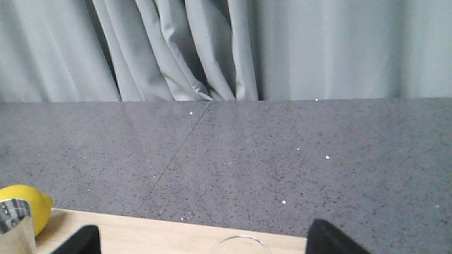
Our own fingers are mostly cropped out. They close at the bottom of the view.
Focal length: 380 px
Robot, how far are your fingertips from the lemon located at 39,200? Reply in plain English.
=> The gap from the gripper tips to the lemon located at 39,200 is around 35.4 centimeters.
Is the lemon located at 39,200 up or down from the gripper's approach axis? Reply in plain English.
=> To aim directly at the lemon located at 39,200, the end effector must shift, in its own frame, down.
